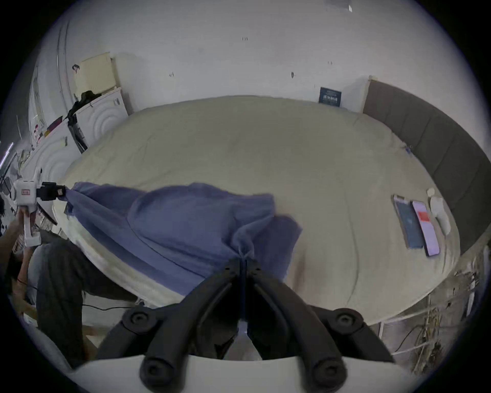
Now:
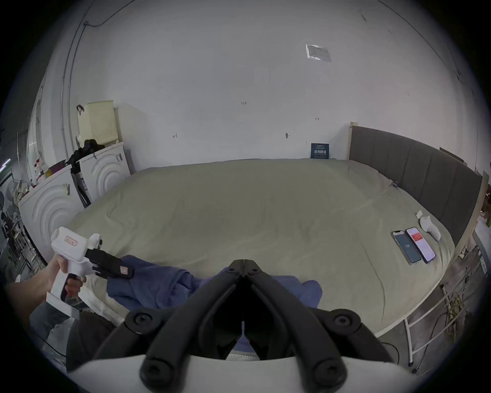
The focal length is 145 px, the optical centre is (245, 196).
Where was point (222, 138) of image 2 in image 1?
[221, 74]
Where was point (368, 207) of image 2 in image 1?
[369, 157]
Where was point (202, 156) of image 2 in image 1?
[200, 93]
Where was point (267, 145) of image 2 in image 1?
[269, 83]
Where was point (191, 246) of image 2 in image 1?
[148, 167]
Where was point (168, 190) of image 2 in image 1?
[153, 124]
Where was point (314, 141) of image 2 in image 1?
[324, 86]
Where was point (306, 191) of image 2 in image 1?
[294, 124]
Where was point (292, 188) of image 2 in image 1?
[279, 120]
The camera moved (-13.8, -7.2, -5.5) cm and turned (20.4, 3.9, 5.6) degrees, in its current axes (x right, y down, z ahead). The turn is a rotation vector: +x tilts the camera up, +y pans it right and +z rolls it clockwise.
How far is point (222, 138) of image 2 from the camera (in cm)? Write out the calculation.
In image 1: (221, 74)
Lens distortion: too large to triangulate
Estimated depth: about 117.3 cm
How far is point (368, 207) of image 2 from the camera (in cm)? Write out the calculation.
In image 1: (369, 157)
Lens distortion: too large to triangulate
Estimated depth: about 44.3 cm
